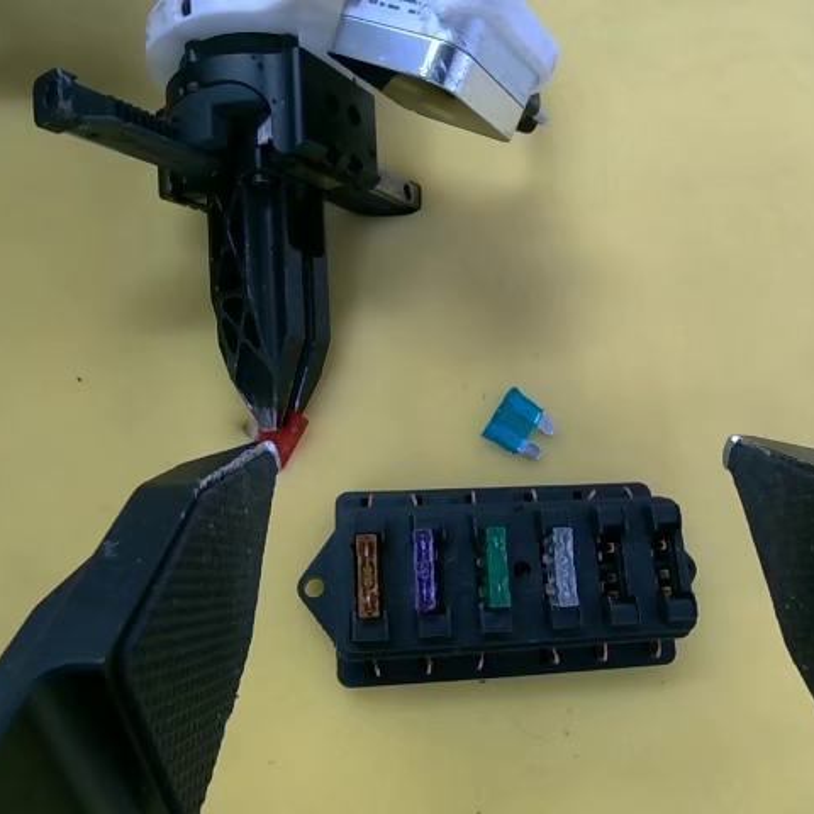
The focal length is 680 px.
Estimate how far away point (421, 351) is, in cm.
21.6
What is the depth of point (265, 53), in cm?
17.6
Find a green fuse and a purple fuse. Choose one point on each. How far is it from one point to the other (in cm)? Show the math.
Green fuse: pixel (499, 597), depth ≈ 15.8 cm
Purple fuse: pixel (423, 535), depth ≈ 16.3 cm
Gap across the image ≈ 2.3 cm
Depth gap = 16.3 - 15.8 = 0.5 cm
Total distance = sqrt(gap across the image^2 + depth gap^2) = sqrt(2.3^2 + 0.5^2) = 2.4 cm
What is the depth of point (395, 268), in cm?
22.5
